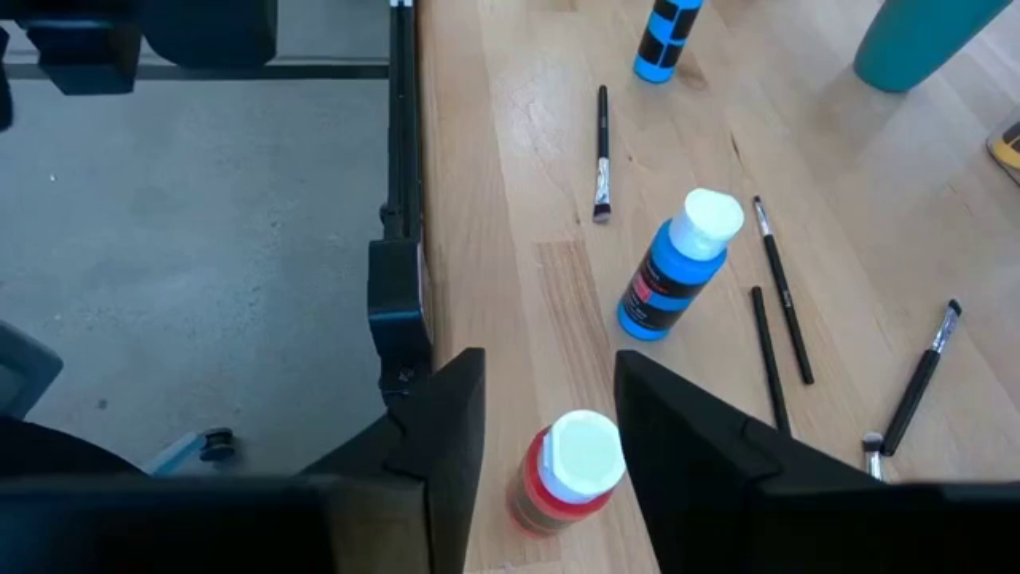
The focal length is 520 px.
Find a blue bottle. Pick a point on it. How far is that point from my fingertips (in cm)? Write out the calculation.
Where the fingertips would meet: at (558, 372), depth: about 10.9 cm
Blue bottle: at (686, 257), depth: about 23.8 cm
Ahead = object depth - fingertip depth = 23.8 - 10.9 = 12.9 cm
Right of the fingertips: about 7.1 cm
Down from the fingertips: about -3.1 cm
Distance = sqrt(ahead^2 + right^2 + down^2) = sqrt(12.9^2 + 7.1^2 + (-3.1)^2) = 15.0 cm
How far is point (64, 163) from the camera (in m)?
1.381
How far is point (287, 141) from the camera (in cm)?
149.5
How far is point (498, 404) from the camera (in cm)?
27.5
